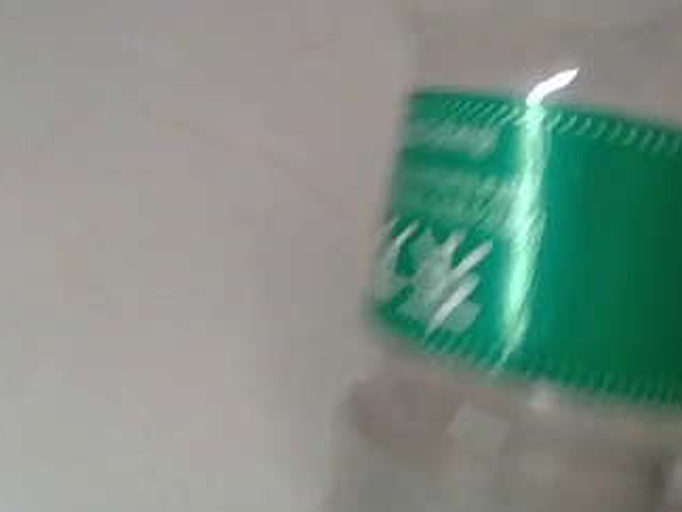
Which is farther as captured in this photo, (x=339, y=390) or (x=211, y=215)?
(x=211, y=215)

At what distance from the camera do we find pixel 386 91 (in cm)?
26.8

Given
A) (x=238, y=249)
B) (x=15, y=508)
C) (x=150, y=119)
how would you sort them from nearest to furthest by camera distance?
(x=15, y=508), (x=238, y=249), (x=150, y=119)

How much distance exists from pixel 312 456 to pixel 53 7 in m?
0.184

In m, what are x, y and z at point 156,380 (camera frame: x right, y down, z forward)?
(-0.052, 0.035, 0.231)

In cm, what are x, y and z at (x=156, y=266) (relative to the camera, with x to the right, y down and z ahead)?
(-5.5, 0.3, 24.5)

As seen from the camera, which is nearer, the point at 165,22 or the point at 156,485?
the point at 156,485

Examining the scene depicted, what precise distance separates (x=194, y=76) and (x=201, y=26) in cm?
2.1

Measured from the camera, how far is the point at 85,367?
0.766 feet

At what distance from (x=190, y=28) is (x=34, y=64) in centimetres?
5.6

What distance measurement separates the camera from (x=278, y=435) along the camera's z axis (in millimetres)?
224

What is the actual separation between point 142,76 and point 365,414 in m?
0.136

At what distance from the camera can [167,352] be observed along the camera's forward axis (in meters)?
0.234

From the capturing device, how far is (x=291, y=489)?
0.219 metres

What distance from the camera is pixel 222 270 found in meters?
0.244

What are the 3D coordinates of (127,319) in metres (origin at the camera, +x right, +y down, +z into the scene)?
(-0.062, 0.018, 0.239)

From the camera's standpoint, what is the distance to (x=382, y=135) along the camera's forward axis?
261 millimetres

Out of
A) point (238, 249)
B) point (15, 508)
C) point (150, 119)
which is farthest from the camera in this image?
point (150, 119)

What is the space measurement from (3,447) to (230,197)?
0.317ft

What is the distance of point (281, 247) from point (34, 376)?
0.262 feet

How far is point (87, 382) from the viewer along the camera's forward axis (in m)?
0.232

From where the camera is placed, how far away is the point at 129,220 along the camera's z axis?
252 mm

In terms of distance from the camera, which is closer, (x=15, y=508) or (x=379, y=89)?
(x=15, y=508)
